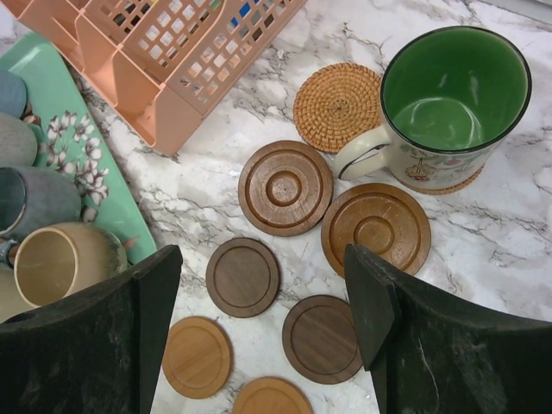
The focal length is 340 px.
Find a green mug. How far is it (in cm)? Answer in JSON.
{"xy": [453, 86], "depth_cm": 32.2}
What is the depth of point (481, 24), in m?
0.36
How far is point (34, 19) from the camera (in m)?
0.43
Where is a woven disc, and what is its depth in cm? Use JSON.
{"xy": [336, 105], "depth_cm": 38.4}
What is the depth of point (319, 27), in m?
0.41
